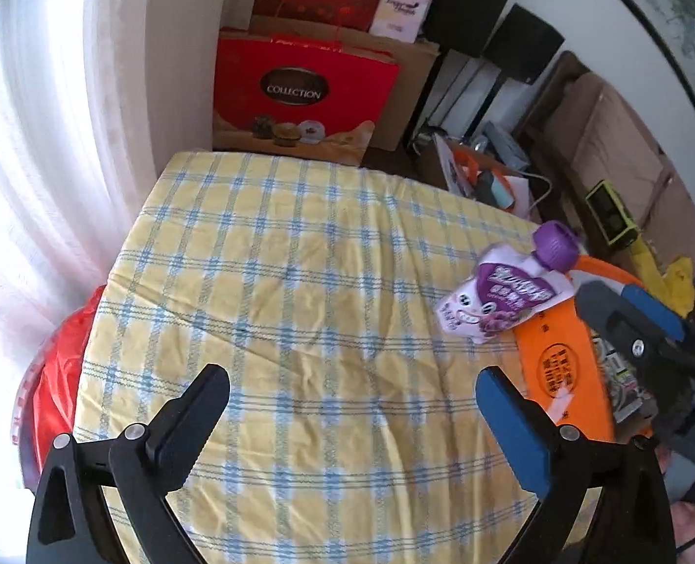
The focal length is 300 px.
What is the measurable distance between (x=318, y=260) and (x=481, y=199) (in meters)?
0.565

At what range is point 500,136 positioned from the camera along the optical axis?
0.838 m

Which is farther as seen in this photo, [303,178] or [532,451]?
[303,178]

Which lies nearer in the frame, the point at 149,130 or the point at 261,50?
the point at 149,130

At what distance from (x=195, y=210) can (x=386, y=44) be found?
474mm

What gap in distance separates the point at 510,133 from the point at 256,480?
120.9cm

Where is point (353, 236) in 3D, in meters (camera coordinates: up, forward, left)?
(0.037, 0.249, -0.005)

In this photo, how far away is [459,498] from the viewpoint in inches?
6.09

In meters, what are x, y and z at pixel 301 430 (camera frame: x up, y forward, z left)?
(-0.087, 0.161, 0.027)

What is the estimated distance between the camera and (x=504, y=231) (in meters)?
0.321

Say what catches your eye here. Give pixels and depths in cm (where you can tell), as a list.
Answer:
- purple drink pouch [501, 300]: 18.8 cm
- red bag [56, 358]
- orange box [555, 358]: 19.0 cm
- yellow checked tablecloth [281, 285]: 20.9 cm
- white curtain [36, 138]
- purple screw cap [558, 246]: 13.6 cm

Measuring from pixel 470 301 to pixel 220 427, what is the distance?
178 mm

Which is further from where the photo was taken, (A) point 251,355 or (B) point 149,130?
(B) point 149,130

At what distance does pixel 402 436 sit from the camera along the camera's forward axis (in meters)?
0.173

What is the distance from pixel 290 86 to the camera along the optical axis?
42.3 cm

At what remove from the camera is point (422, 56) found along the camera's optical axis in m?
0.451

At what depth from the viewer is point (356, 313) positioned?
213 millimetres

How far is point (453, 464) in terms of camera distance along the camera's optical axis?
168 mm
